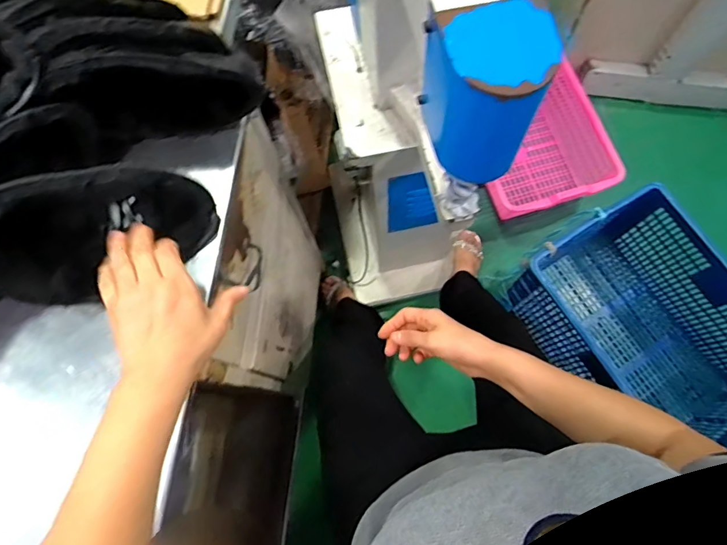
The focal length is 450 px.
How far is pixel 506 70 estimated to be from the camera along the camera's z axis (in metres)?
0.35

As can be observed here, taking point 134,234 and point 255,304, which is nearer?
point 134,234

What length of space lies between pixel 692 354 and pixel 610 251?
1.210ft

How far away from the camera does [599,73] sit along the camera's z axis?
52.46 inches

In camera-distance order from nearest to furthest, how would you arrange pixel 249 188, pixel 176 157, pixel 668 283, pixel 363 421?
pixel 176 157, pixel 249 188, pixel 363 421, pixel 668 283

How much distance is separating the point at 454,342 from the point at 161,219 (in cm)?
34.7

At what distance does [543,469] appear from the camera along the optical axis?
0.33 metres

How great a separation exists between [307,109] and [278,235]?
67.8cm

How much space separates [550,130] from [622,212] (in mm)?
341

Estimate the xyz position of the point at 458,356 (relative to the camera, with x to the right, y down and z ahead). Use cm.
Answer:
(10.6, 9.3, 49.3)

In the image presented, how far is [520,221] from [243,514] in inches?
41.33

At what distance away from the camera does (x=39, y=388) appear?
1.600 feet

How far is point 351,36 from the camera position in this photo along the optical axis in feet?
2.40

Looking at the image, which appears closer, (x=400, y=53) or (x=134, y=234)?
(x=134, y=234)

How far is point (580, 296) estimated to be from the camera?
126.7 cm

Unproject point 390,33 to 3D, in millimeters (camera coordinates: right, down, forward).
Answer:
(34, -296, 557)

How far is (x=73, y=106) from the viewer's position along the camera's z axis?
47.2cm

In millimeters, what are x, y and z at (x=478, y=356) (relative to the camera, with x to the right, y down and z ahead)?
(126, 92, 485)

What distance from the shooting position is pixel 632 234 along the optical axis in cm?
119.9

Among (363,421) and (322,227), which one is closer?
(363,421)

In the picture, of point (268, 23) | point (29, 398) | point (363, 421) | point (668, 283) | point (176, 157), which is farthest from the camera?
point (268, 23)

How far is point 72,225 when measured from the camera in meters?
0.49

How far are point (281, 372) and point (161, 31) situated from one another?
0.57 meters
